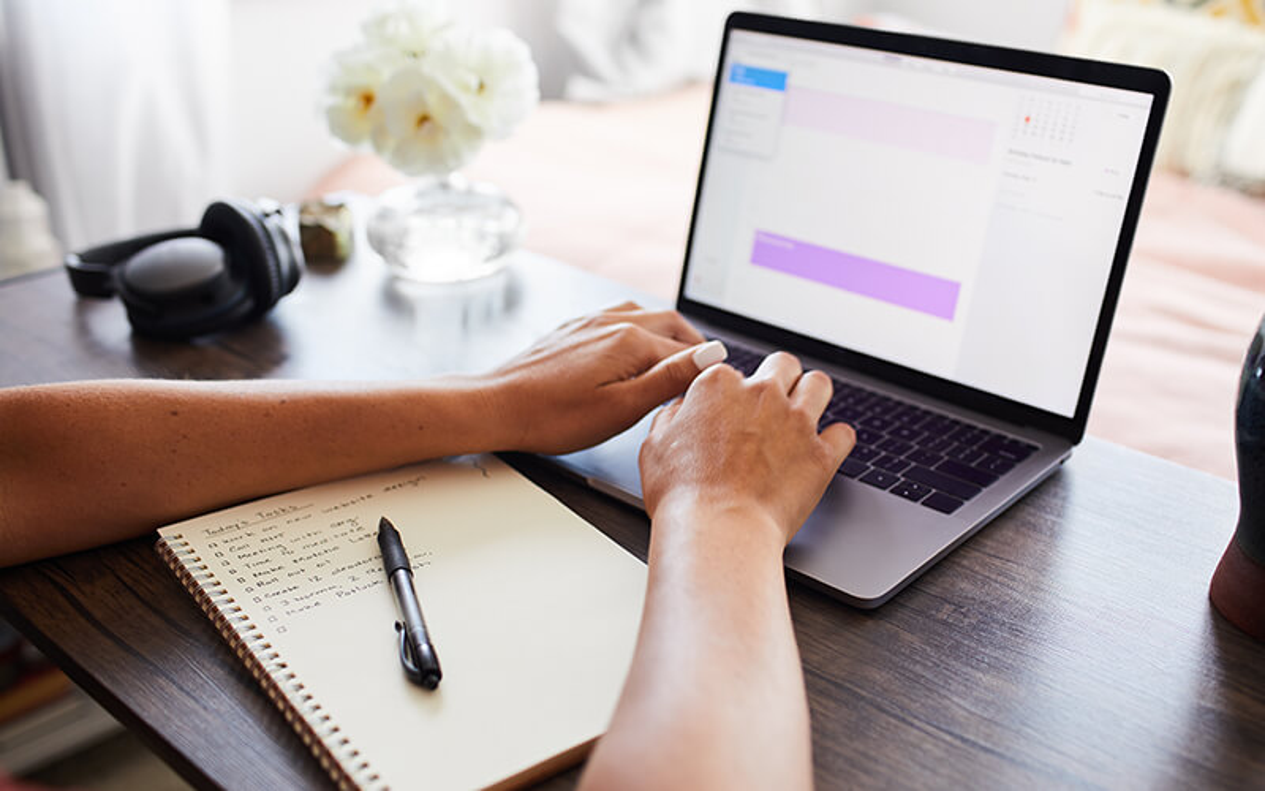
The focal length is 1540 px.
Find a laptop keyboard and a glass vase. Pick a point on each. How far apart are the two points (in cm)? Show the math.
Laptop keyboard: pixel (913, 445), depth ≈ 90.5 cm
Glass vase: pixel (445, 230), depth ≈ 113.3 cm
Difference across the image ≈ 33.9 cm
Depth difference = 113.3 - 90.5 = 22.8 cm
Distance = √(difference across the image² + depth difference²) = √(33.9² + 22.8²) = 40.9 cm
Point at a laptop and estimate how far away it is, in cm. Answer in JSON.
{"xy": [914, 269], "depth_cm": 95.1}
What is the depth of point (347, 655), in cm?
71.9
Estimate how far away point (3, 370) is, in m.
0.97
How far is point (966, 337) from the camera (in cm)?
93.6
